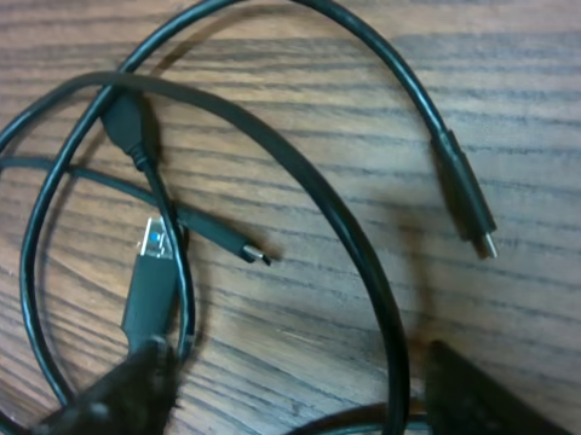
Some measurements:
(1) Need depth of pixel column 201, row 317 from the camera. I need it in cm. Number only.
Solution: 13.6
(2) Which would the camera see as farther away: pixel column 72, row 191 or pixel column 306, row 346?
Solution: pixel column 72, row 191
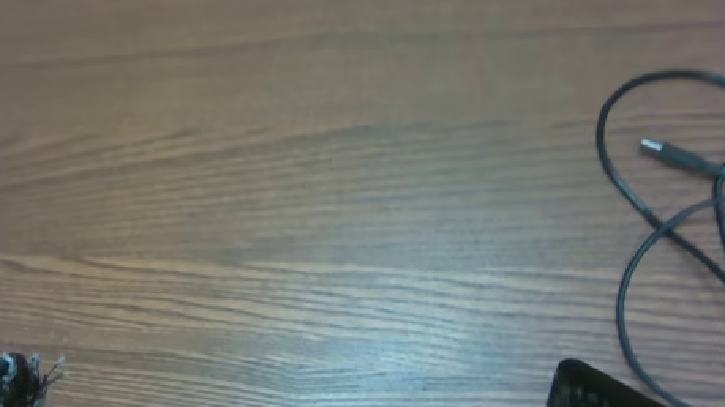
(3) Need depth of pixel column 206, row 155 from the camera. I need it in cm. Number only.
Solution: 42.8
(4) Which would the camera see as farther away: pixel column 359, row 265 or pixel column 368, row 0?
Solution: pixel column 368, row 0
